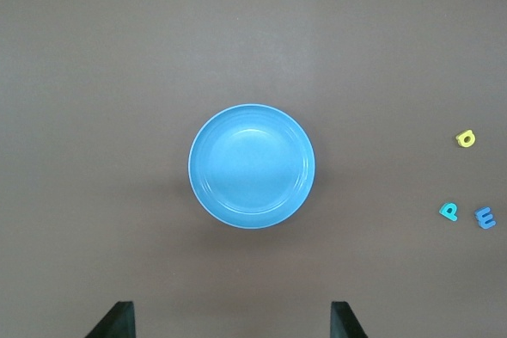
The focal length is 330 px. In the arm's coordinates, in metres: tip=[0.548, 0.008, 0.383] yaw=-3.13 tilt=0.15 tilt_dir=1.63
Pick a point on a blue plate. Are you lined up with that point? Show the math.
Blue plate: pixel (250, 157)
Where the gripper would land: (246, 164)
Gap right in the picture ≈ 0.007 m
Gap up in the picture ≈ 0.011 m
Picture right, in the arm's axes = (cos(yaw), sin(yaw)) = (cos(-3.13), sin(-3.13)) = (-1.000, -0.012)
Picture up, in the arm's axes = (-sin(yaw), cos(yaw)) = (0.012, -1.000)
Move = gap right * picture right + gap up * picture up = 0.007 * (-1.000, -0.012) + 0.011 * (0.012, -1.000) = (-0.007, -0.011) m
New position = tip + move = (0.548, 0.008) + (-0.007, -0.011) = (0.541, -0.003) m
Distance to move = sqrt((-0.007)^2 + (-0.011)^2) = 0.013 m
Lined up (within 0.02 m)? 0.013 < 0.02, so yes
